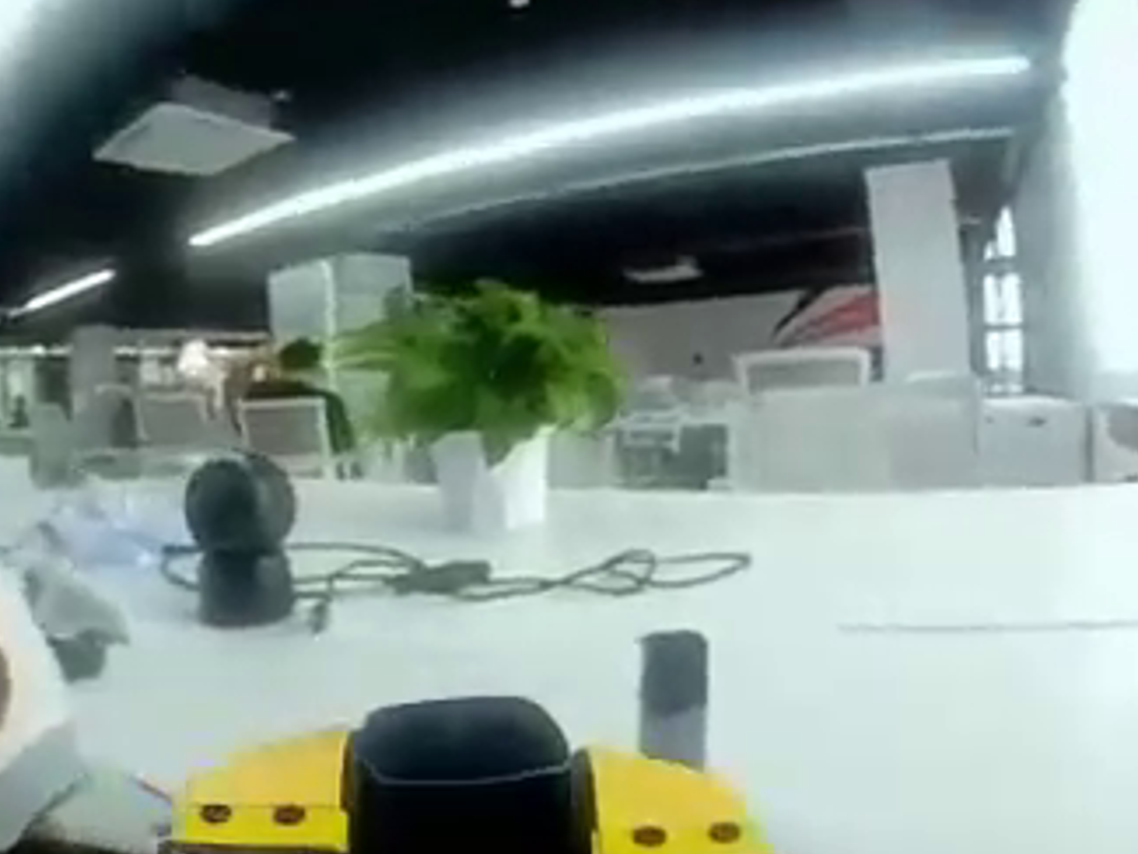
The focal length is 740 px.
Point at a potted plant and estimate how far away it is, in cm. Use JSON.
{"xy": [484, 365], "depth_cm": 89.8}
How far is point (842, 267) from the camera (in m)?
5.025
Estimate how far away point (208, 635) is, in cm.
53.2
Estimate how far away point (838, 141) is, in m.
4.408
